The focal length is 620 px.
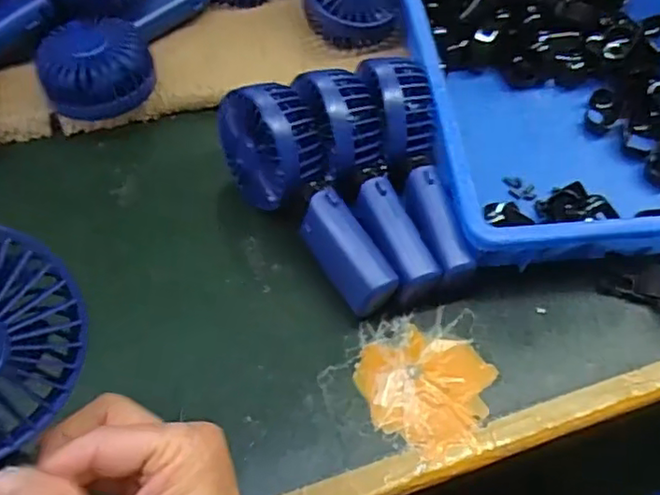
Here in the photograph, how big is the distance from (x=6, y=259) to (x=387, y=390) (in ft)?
0.81

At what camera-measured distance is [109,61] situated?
46.7cm

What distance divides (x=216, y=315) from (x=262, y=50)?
25.3 centimetres

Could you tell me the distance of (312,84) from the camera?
43.4cm

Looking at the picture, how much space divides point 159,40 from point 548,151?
33.9cm

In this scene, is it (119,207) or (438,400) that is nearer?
(438,400)

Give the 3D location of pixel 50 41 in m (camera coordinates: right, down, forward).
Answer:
(-0.217, -0.160, 0.485)

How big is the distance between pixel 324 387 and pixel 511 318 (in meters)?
0.14

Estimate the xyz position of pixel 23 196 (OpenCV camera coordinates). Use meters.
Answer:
(-0.229, -0.038, 0.465)

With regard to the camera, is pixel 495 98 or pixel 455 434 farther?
pixel 495 98

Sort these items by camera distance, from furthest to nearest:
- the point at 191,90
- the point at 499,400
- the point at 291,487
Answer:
the point at 191,90, the point at 499,400, the point at 291,487

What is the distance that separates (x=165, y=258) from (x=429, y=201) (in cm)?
19.1

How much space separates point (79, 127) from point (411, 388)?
332mm

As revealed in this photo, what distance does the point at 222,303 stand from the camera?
426 mm

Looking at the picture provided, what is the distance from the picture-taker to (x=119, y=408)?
0.921ft

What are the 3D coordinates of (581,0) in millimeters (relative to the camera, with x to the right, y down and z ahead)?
(225, -221, 557)

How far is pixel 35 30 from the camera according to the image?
0.49 metres

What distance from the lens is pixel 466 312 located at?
0.43 m

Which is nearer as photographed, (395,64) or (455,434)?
(455,434)

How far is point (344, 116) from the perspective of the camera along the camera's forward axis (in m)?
0.42

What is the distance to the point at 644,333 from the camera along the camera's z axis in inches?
17.19

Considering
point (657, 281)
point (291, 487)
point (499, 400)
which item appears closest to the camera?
point (291, 487)

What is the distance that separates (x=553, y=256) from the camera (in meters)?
0.44
